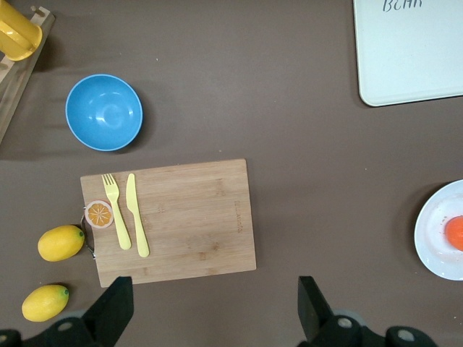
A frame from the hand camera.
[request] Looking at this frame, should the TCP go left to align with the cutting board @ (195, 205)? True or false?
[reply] true
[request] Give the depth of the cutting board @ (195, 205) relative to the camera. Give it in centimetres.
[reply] 56.7 cm
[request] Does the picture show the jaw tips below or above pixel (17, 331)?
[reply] above
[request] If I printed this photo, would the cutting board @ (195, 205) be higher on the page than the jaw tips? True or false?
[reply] true
